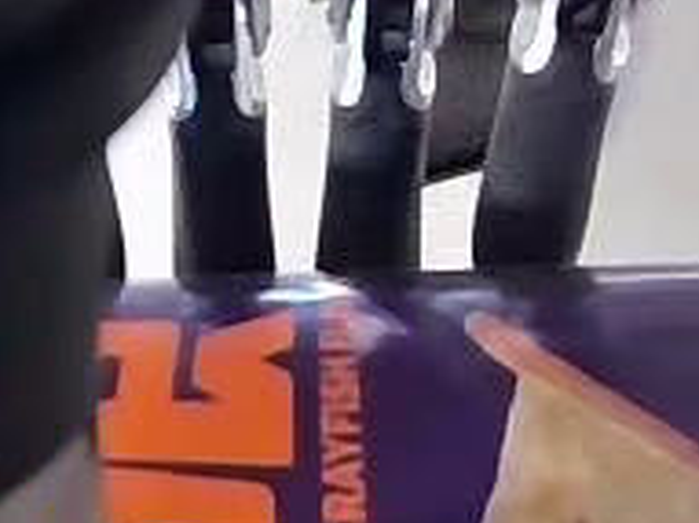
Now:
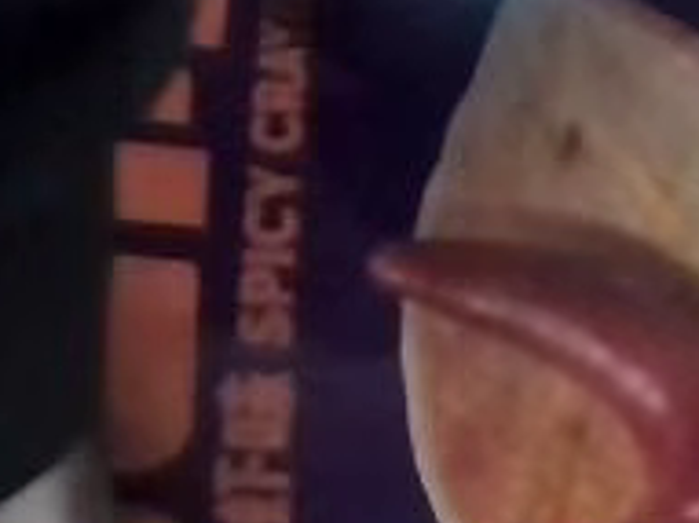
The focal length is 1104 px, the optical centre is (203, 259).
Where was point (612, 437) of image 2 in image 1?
moved
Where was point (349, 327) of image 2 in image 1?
moved
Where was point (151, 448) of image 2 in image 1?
moved
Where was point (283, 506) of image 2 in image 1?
moved
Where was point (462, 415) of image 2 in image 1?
moved
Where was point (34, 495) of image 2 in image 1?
on the gripper
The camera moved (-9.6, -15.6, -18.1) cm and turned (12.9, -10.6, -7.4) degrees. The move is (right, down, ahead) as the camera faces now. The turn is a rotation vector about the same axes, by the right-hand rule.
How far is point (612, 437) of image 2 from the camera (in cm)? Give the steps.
In image 1: it moved, so can't triangulate
Depth ~ 8.0 cm
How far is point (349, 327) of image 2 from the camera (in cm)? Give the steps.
In image 1: it moved, so can't triangulate
Depth ~ 8.2 cm
